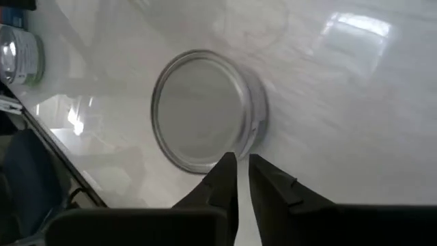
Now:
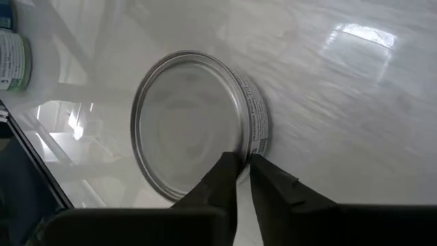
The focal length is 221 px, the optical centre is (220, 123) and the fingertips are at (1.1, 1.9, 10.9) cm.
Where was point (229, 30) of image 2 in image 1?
[226, 24]
